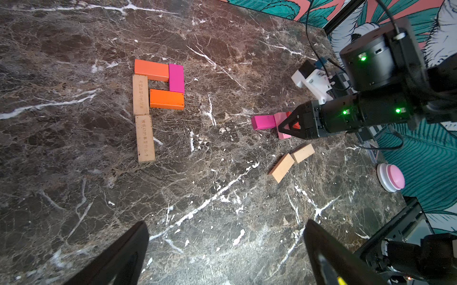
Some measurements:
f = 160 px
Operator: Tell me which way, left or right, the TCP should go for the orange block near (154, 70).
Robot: left
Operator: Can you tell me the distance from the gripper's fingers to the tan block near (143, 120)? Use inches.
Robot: 9.3
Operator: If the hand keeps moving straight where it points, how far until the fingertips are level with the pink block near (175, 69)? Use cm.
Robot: 28.7
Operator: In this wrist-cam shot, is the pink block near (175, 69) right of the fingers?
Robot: no
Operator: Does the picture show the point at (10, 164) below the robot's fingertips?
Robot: no
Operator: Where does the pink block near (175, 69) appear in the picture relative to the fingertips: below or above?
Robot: above
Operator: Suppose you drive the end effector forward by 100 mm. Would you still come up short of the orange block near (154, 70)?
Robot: yes
